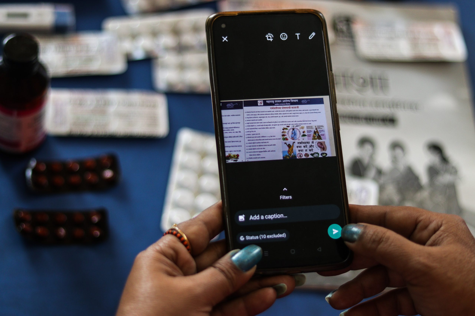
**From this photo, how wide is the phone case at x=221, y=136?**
approximately 0.078 m

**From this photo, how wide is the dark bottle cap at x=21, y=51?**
approximately 0.028 m

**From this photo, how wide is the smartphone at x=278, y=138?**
approximately 0.079 m

